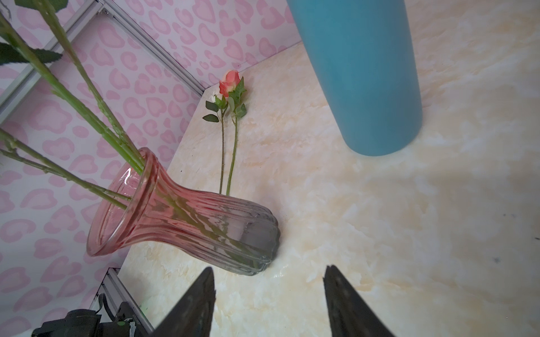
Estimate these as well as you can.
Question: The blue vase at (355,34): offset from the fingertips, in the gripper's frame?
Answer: right by 6.8 centimeters, then up by 10.9 centimeters, then forward by 10.8 centimeters

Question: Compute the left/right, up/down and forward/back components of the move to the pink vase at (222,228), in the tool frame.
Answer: left by 5.5 centimeters, then down by 8.0 centimeters, then forward by 11.8 centimeters

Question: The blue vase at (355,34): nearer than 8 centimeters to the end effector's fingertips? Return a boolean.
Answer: false

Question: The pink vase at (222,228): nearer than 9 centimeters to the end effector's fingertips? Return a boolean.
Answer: false

